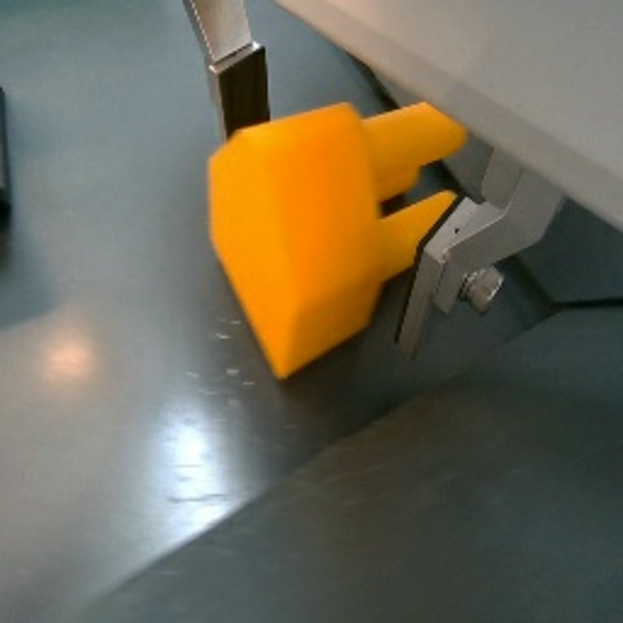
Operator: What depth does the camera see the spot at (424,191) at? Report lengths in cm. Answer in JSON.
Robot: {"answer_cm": 19.9}
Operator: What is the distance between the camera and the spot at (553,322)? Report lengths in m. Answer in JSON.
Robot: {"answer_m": 0.151}
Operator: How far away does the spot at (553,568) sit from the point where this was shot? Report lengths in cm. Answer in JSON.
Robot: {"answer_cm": 7.3}
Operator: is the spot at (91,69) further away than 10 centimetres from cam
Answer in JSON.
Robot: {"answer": true}
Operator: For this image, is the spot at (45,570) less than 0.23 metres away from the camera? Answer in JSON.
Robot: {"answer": true}
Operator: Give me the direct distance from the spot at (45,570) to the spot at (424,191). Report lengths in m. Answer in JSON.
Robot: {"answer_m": 0.197}
